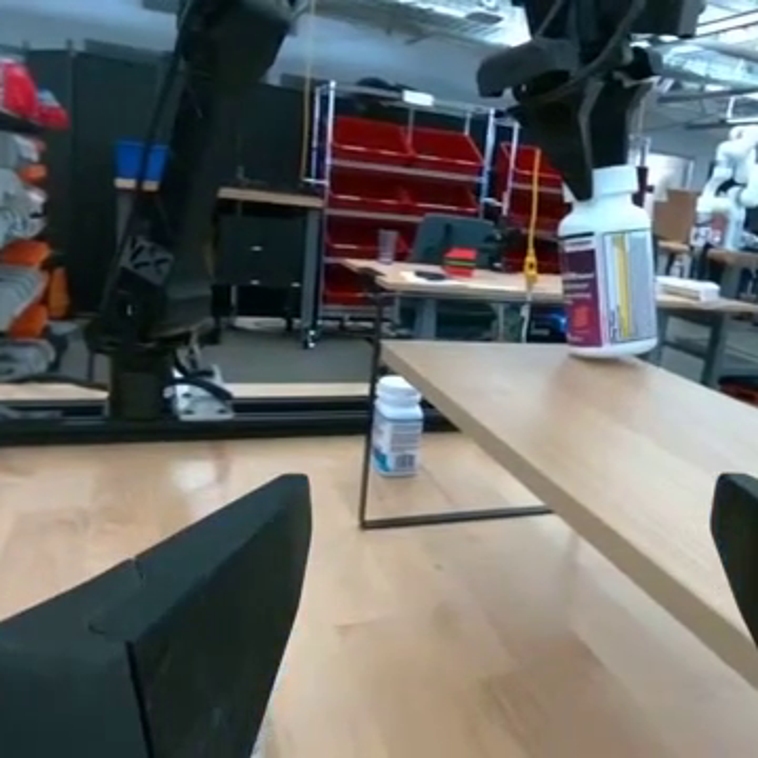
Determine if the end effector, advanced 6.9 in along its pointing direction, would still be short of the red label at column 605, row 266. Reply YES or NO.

YES

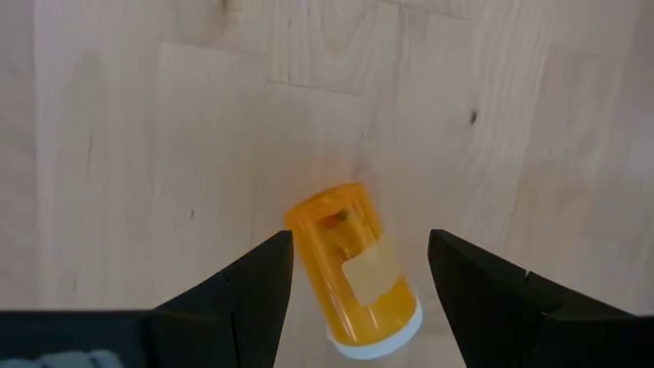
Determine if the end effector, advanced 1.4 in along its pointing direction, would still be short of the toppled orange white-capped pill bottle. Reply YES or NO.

NO

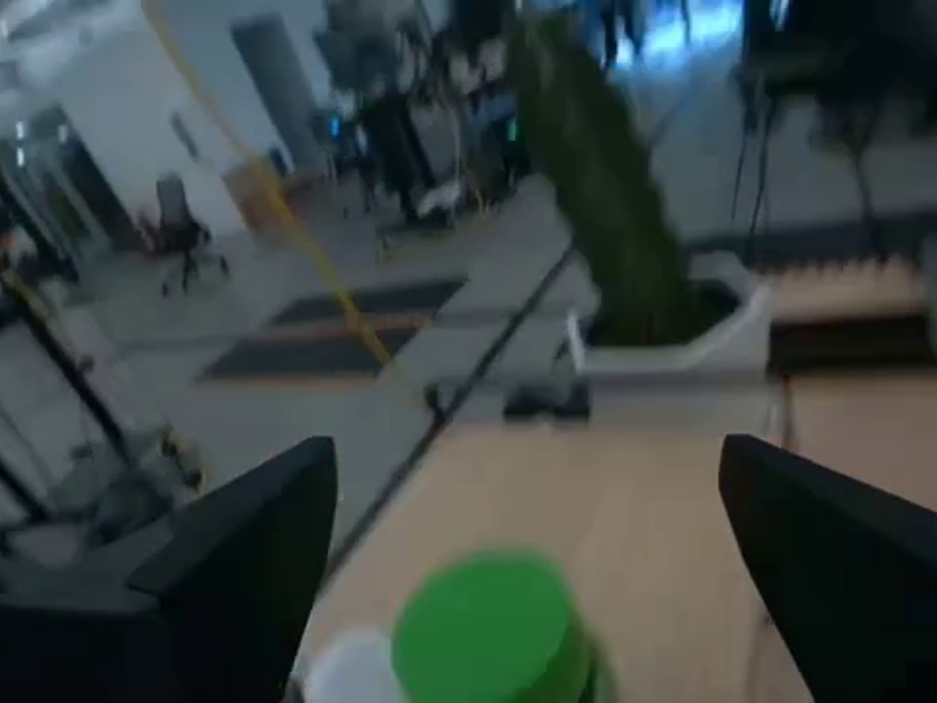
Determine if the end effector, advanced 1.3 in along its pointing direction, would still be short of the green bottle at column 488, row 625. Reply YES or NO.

NO

